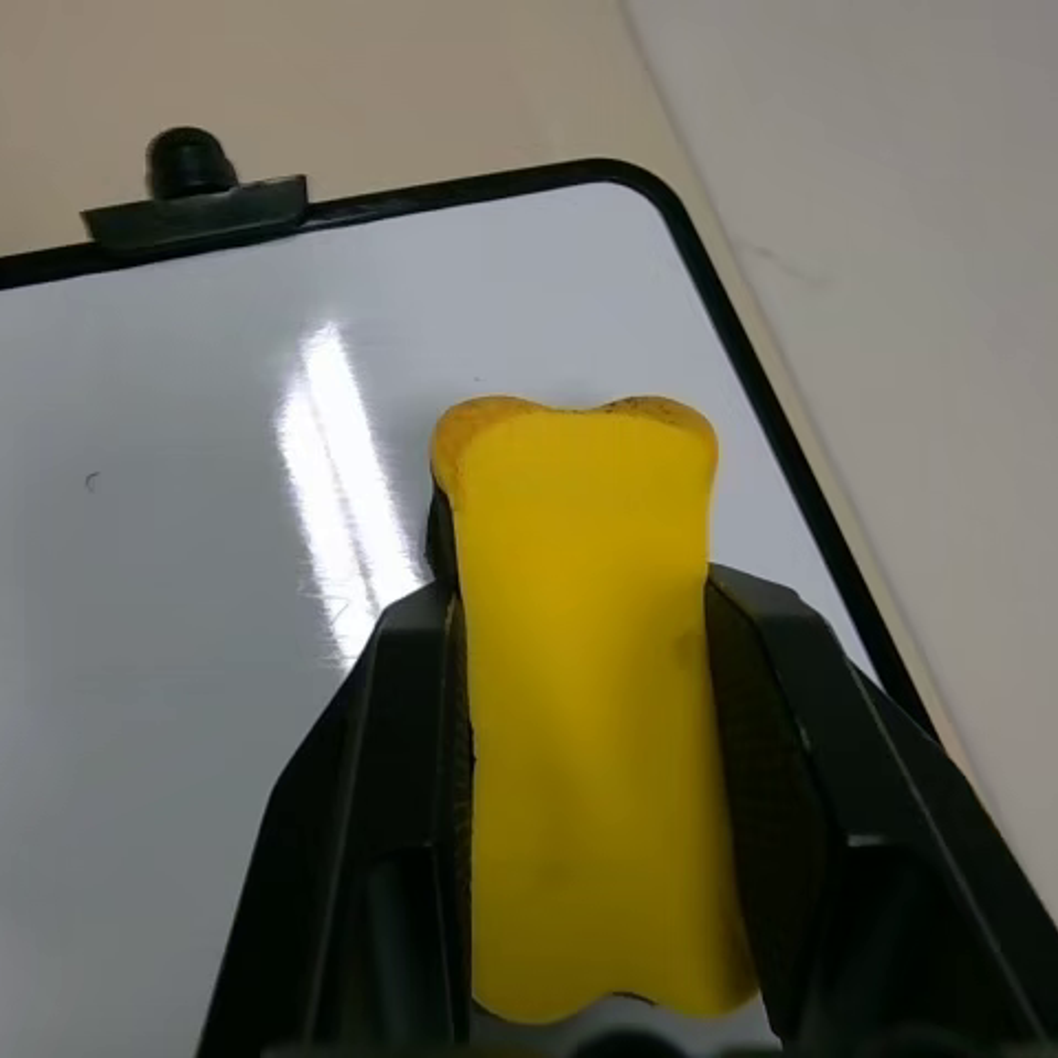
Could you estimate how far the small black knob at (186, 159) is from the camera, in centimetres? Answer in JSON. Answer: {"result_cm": 12.1}
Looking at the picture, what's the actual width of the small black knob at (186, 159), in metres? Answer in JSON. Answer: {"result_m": 0.011}
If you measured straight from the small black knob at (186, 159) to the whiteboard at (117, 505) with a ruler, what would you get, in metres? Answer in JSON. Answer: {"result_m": 0.050}
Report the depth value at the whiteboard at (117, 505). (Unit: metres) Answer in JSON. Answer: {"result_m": 0.109}
